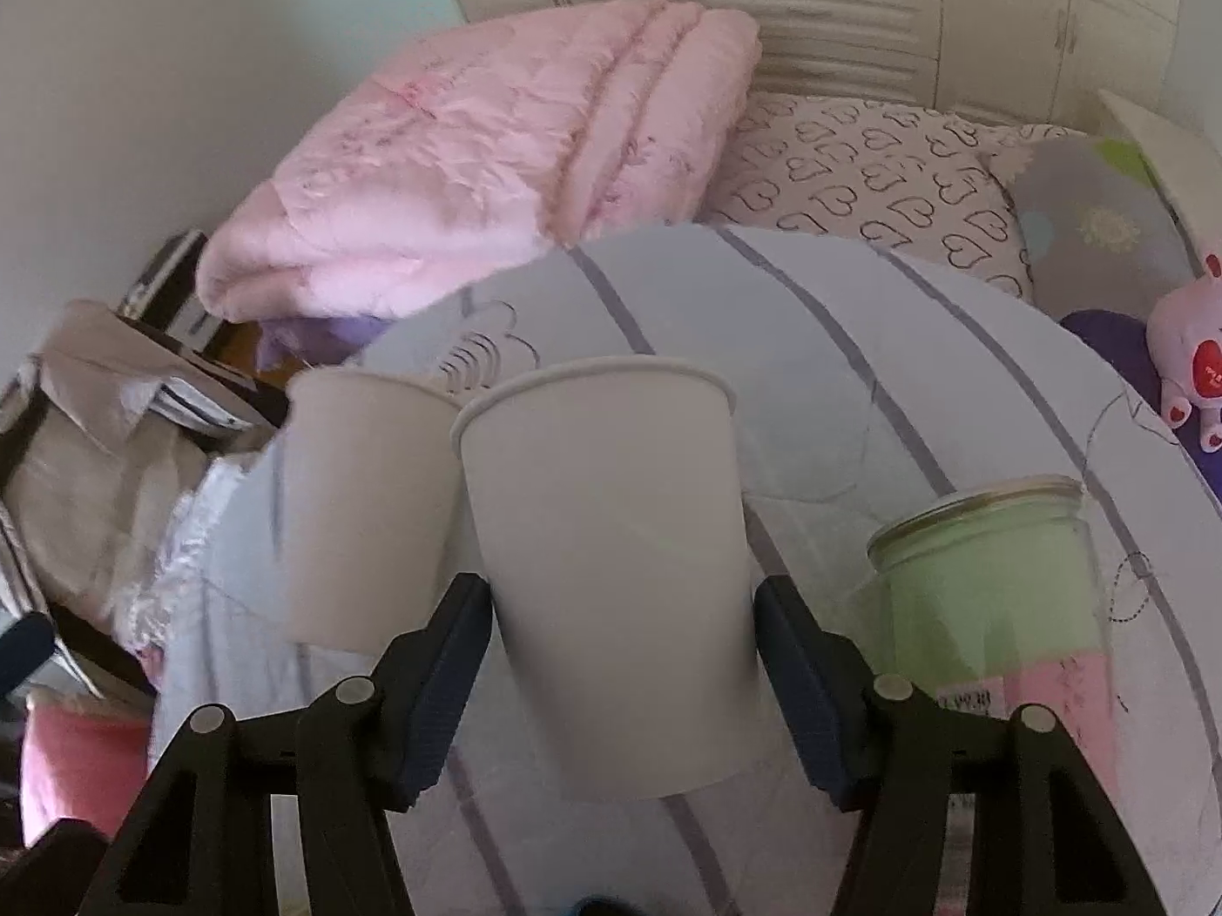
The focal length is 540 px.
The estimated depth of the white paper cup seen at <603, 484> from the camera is 10 cm.
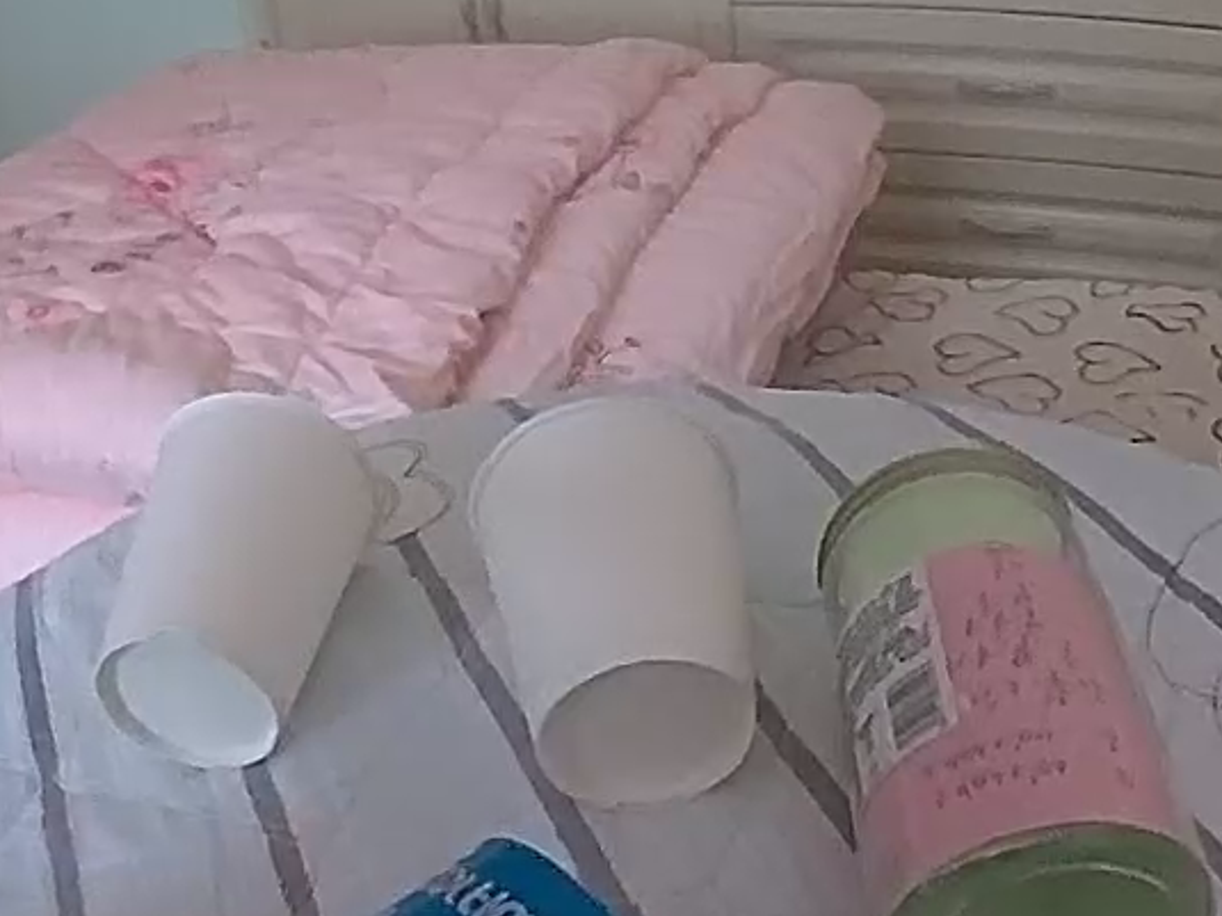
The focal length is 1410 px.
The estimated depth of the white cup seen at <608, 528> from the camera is 33 cm.
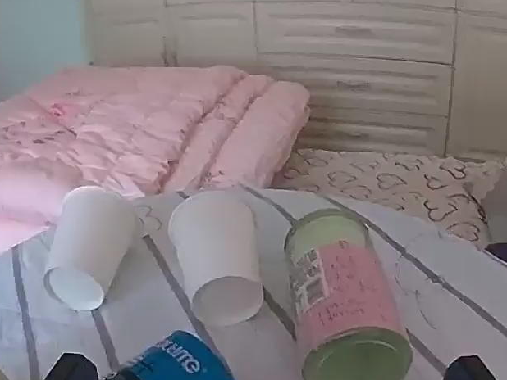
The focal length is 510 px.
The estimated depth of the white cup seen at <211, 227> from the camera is 37 cm.
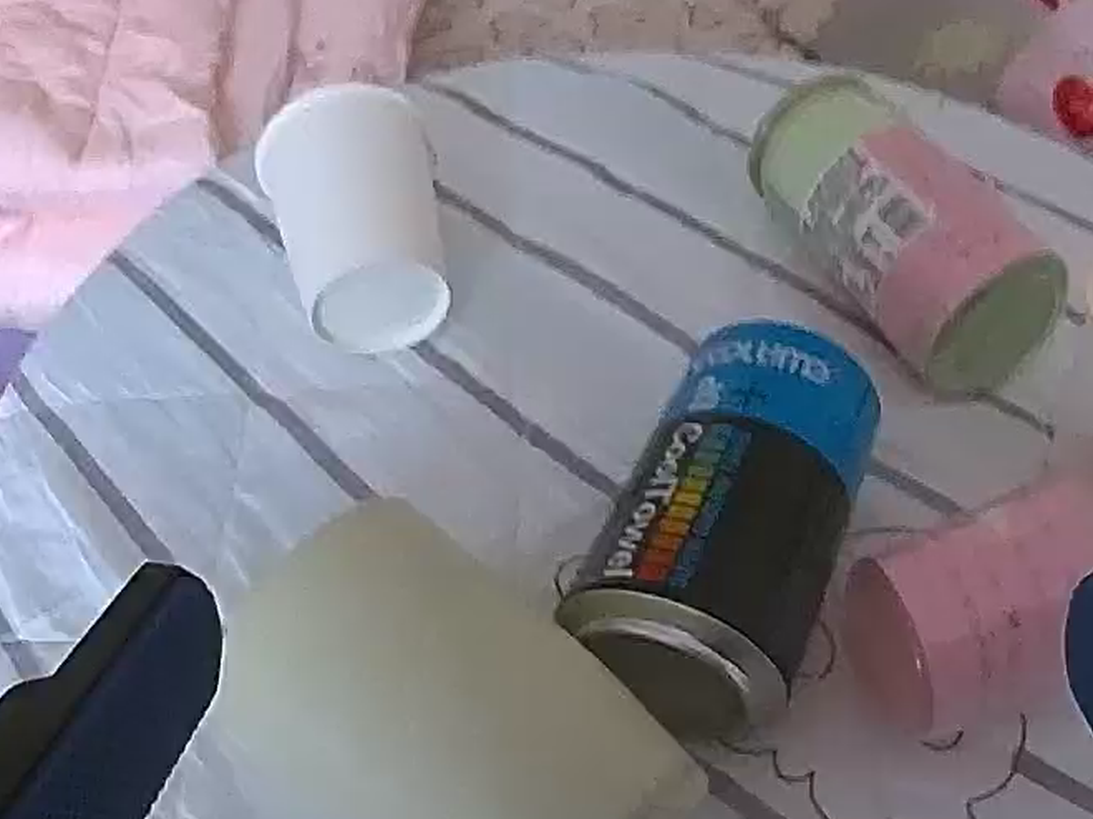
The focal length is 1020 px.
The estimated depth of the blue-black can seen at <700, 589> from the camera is 23 cm.
